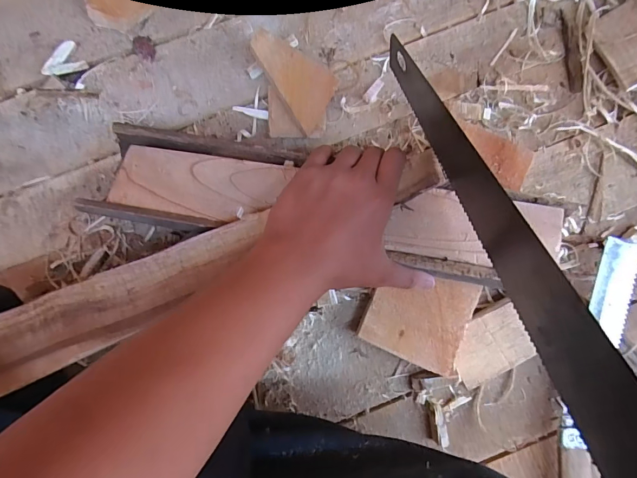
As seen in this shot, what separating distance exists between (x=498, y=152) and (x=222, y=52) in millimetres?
300

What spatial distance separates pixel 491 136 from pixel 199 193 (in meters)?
0.286

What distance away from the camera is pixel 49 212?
1.304ft

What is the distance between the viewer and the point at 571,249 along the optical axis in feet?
1.309

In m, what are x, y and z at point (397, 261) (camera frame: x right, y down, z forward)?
(0.065, 0.018, 0.323)

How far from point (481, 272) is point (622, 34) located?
0.309 meters

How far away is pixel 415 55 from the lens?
41.7 cm

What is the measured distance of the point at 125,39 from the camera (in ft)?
1.328

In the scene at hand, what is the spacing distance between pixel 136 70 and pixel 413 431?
18.30 inches

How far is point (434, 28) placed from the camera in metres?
0.417

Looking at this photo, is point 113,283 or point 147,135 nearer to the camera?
point 113,283

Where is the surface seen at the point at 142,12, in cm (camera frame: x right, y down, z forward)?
(-18.0, -23.1, 40.1)

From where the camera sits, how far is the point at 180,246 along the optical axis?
1.010 ft

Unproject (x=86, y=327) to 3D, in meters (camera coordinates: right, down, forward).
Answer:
(-0.173, 0.066, 0.293)

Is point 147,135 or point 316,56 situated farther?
point 316,56

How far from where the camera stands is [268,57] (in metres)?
0.381

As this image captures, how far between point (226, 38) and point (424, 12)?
0.695 ft

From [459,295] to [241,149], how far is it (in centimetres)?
24.8

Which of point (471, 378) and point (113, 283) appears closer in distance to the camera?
point (113, 283)

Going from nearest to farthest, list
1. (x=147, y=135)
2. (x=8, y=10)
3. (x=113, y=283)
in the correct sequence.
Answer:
(x=113, y=283) < (x=147, y=135) < (x=8, y=10)

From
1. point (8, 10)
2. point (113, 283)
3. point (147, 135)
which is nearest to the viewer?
point (113, 283)

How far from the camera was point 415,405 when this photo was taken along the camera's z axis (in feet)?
1.300

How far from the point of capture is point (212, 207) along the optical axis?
34.1 cm
